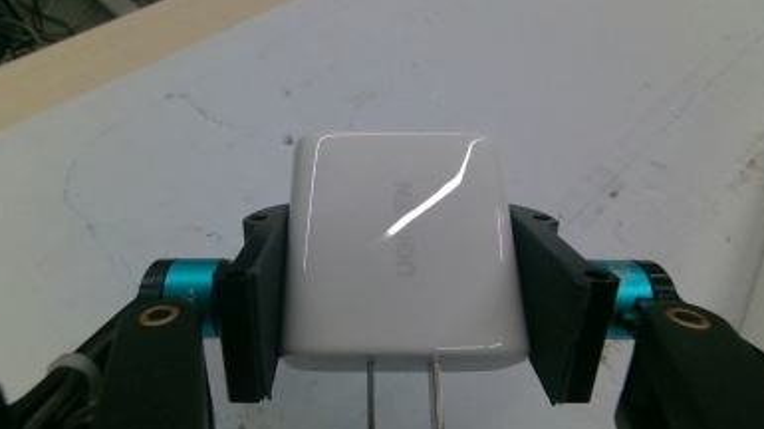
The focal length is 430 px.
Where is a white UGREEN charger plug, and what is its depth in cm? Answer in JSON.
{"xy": [405, 290], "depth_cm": 9.0}
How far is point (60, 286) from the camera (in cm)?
16.5
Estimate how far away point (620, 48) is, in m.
0.246
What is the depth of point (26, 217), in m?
0.181
